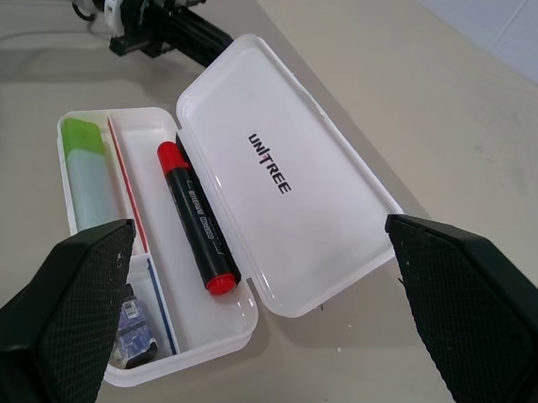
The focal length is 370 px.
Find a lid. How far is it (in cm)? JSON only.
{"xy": [298, 203], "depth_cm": 21.9}
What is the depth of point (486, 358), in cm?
6.5
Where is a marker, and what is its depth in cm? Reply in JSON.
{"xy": [219, 280], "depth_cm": 21.2}
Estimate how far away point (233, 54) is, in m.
0.279
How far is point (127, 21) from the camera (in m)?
0.296
